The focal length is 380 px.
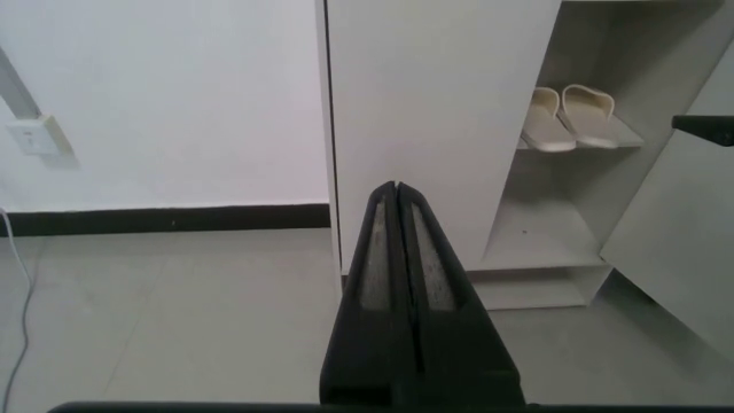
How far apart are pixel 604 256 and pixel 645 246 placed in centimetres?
7.5

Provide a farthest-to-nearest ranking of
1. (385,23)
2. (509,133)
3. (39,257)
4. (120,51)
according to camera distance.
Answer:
1. (39,257)
2. (120,51)
3. (509,133)
4. (385,23)

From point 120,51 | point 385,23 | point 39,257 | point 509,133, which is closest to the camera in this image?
point 385,23

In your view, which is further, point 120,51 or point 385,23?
point 120,51

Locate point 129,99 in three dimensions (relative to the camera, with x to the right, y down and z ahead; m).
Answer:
(-0.409, -0.194, 0.646)

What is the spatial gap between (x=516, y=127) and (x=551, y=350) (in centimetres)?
42.4

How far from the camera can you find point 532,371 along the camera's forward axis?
24.20 inches

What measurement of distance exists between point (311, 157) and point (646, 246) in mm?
570

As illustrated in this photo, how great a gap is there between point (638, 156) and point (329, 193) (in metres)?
0.460

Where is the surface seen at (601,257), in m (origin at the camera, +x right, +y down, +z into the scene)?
(0.396, 0.078, 0.614)

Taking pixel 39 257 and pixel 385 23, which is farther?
pixel 39 257

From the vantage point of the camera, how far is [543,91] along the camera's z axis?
571 mm

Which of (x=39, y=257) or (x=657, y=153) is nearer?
(x=657, y=153)

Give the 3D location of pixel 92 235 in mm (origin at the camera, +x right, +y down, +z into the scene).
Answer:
(-593, 55, 809)

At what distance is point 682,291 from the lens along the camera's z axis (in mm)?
501

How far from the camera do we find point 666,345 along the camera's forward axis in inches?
25.62

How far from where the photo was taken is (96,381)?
606mm

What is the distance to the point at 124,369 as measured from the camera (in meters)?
0.616

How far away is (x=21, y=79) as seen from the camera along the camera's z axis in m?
0.618

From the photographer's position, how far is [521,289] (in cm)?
71.1

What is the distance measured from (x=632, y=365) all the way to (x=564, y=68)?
0.526 m

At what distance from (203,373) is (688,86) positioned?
2.655ft

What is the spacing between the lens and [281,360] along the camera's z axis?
0.625 metres
